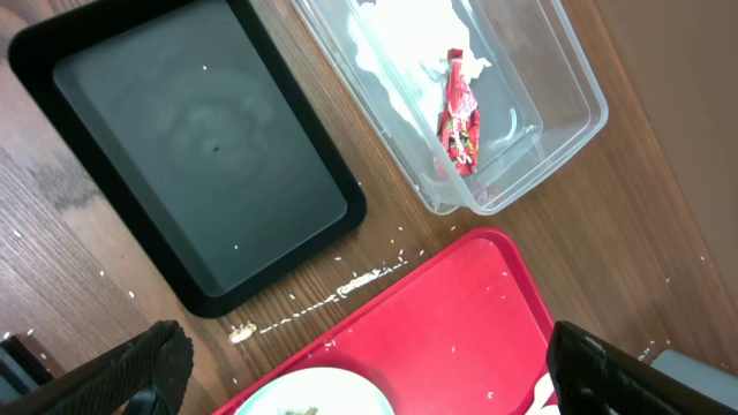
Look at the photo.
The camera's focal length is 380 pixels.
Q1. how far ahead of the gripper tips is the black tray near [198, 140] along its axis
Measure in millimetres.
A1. approximately 275 mm

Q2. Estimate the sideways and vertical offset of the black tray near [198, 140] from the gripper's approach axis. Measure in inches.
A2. left: 6.3 in; down: 1.0 in

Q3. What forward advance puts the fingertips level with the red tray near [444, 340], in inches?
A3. approximately 9.8 in

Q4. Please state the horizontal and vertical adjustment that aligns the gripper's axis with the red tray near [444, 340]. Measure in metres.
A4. right: 0.087 m; down: 0.254 m

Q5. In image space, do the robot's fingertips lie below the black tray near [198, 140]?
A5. yes

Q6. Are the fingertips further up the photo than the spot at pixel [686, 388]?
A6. yes

